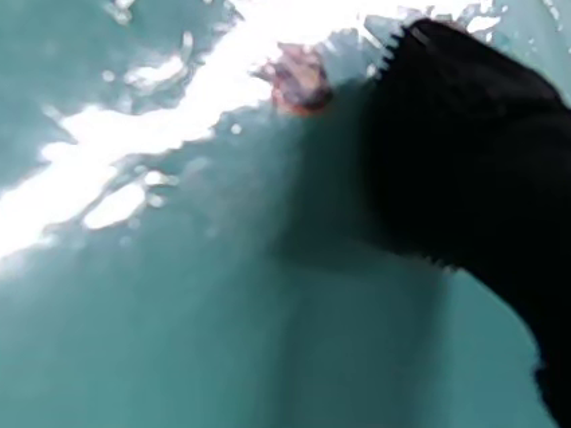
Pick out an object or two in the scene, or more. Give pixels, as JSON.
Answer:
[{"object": "glossy cover", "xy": [69, 234]}]

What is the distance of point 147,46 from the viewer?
8.9 cm

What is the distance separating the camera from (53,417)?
2.64 inches

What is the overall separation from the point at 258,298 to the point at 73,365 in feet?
0.08

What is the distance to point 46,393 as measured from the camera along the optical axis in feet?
0.22

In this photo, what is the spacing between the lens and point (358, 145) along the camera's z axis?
0.11m

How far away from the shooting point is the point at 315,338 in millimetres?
91

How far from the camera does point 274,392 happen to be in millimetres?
84

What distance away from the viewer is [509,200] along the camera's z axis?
80 mm

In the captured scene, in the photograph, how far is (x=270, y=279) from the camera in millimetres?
89

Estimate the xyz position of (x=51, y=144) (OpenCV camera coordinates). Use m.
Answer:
(-0.023, -0.007, 0.077)

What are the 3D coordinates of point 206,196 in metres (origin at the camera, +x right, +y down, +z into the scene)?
(-0.009, -0.002, 0.087)
